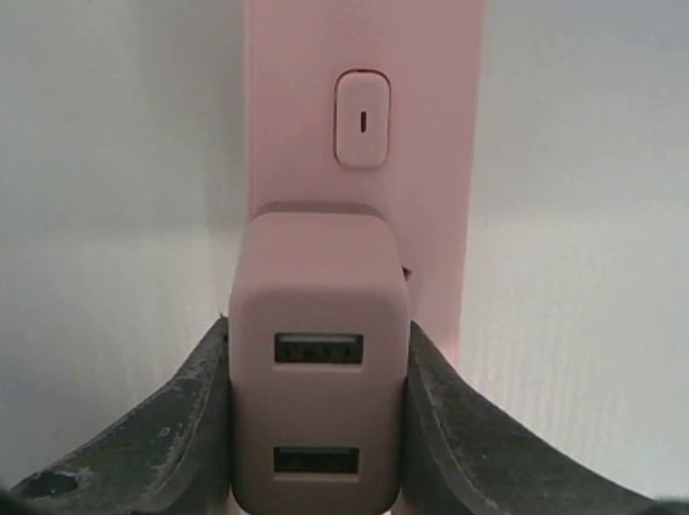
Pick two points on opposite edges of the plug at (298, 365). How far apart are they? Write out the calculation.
Real size ~ 2.5 cm
Edges: (230, 365), (405, 365)
Size in pixels = 405 - 230 = 175 px
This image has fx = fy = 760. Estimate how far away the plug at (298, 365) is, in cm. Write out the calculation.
Distance = focal length * real size / size in pixels = 760 * 2.5 / 175 = 10.9 cm
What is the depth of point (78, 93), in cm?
15.2
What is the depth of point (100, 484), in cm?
7.3
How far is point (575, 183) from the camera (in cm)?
16.7
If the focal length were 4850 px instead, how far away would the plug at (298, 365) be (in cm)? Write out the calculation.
Distance = focal length * real size / size in pixels = 4850 * 2.5 / 175 = 69.3 cm
